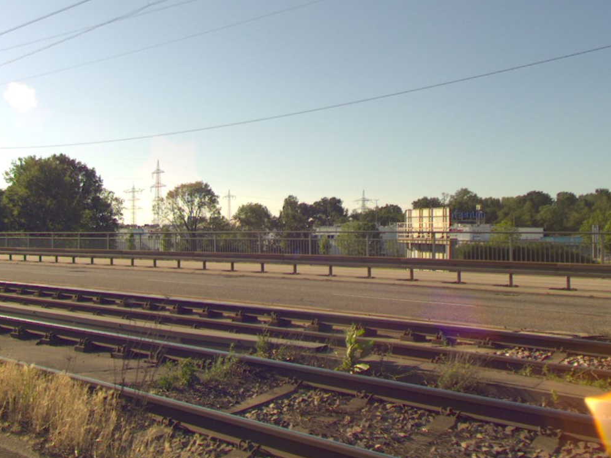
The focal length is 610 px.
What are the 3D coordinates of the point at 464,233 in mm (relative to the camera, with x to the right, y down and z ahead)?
(5038, 119, 20363)

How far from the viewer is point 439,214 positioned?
4166cm

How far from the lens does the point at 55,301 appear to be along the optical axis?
1177 cm

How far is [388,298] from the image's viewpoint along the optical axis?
13.5m

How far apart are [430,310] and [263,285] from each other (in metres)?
6.42

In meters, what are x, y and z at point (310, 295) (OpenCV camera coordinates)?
(0.08, 1.45, 13.85)

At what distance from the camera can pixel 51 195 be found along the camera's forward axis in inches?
2893

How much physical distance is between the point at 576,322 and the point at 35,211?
244 feet

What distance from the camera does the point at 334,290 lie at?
1537cm

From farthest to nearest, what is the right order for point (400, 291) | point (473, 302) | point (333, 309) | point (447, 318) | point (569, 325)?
point (400, 291) → point (473, 302) → point (333, 309) → point (447, 318) → point (569, 325)

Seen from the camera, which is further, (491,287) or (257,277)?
(257,277)

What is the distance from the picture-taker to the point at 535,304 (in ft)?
42.4

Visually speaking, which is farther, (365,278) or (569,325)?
(365,278)

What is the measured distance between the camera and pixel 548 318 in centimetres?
1048

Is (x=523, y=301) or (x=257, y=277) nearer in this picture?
(x=523, y=301)

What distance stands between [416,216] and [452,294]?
97.4ft

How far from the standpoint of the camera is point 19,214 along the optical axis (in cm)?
7190

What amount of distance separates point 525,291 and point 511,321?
5748 mm

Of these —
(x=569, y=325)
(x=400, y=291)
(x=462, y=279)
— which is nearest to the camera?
(x=569, y=325)

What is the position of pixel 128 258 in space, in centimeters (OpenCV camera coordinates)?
(-713, 116, 2389)

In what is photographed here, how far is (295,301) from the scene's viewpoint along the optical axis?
1229cm

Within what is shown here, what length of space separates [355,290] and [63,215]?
6866 centimetres

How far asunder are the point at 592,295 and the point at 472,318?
5.69 meters
